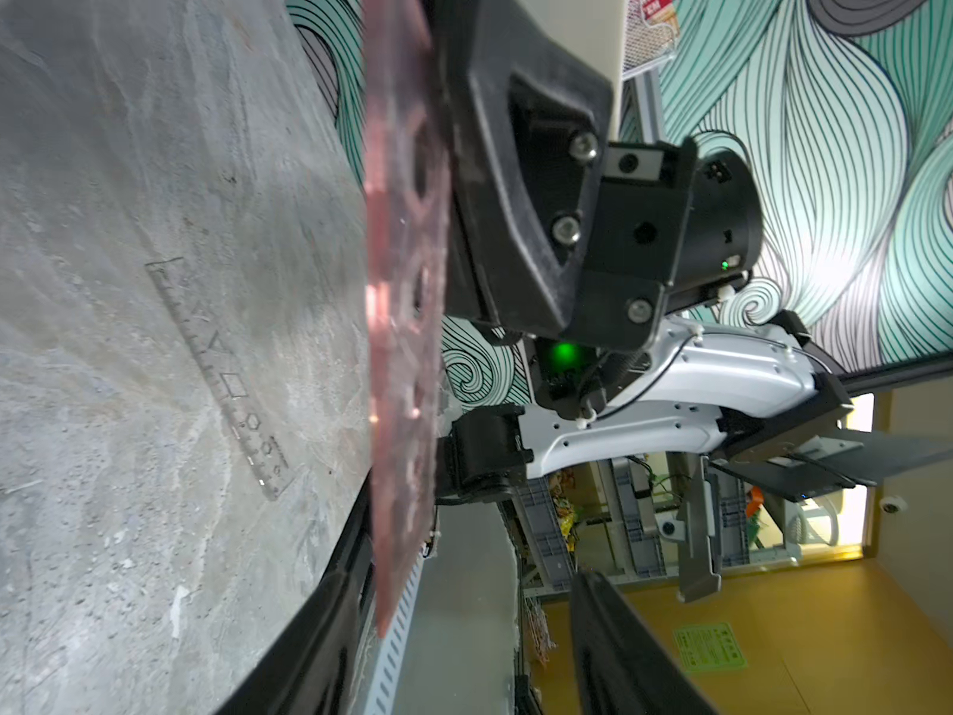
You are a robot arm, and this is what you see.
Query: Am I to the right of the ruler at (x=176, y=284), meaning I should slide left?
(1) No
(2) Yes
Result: (2)
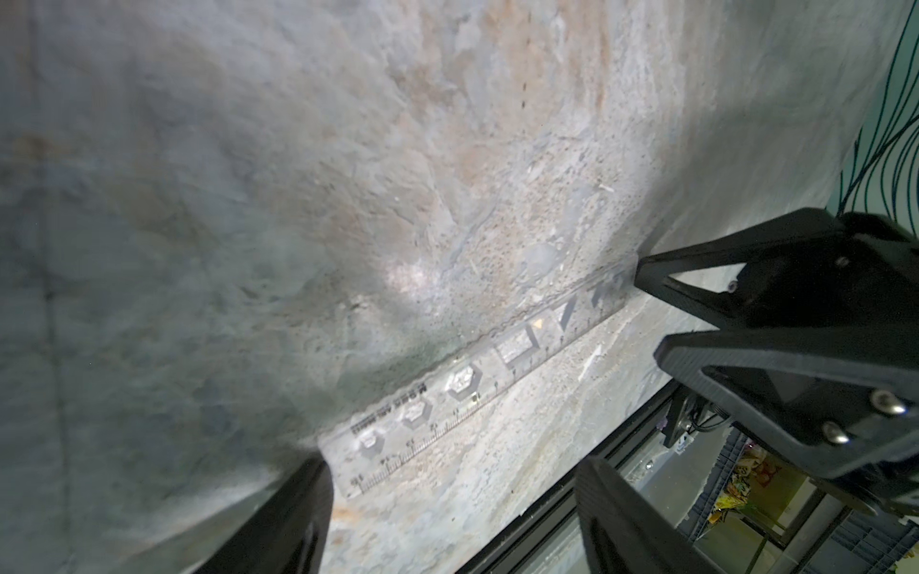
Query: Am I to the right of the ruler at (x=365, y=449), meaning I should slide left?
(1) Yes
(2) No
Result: (1)
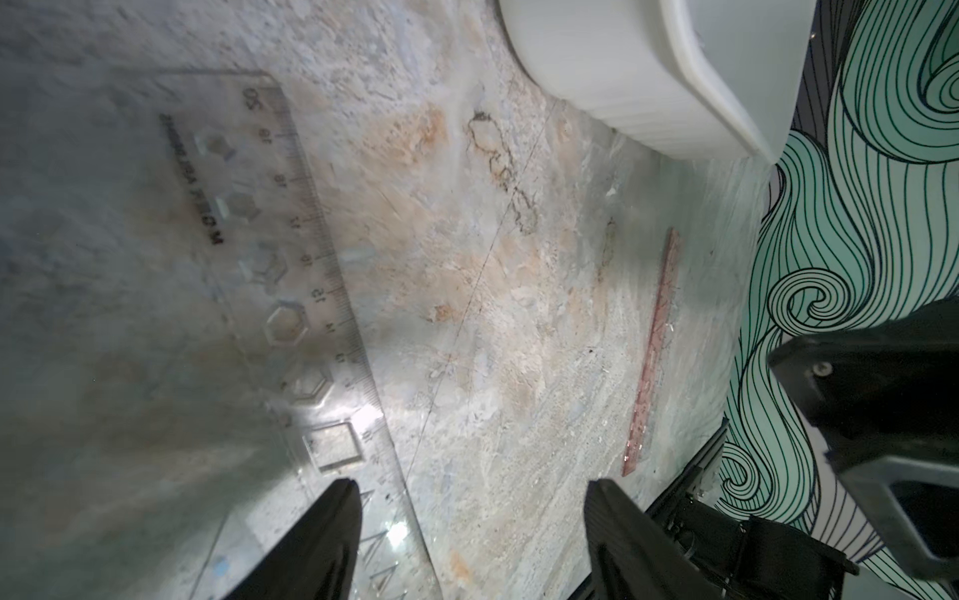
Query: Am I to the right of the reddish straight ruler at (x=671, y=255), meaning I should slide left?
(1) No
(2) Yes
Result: (1)
